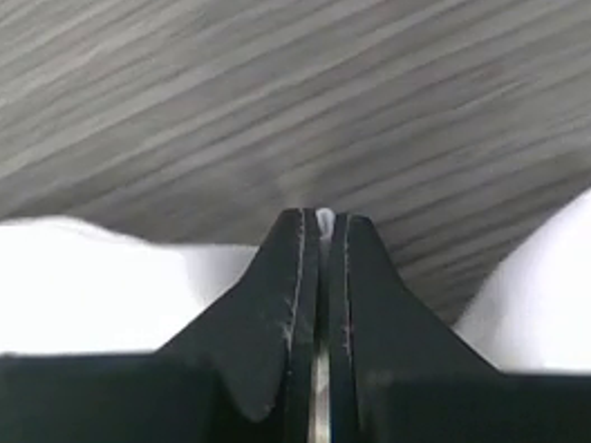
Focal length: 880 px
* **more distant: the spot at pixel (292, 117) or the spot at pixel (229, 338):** The spot at pixel (292, 117).
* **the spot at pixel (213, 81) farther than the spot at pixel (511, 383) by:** 5 inches.
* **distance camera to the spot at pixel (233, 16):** 6 inches.
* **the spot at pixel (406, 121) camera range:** 6 inches.
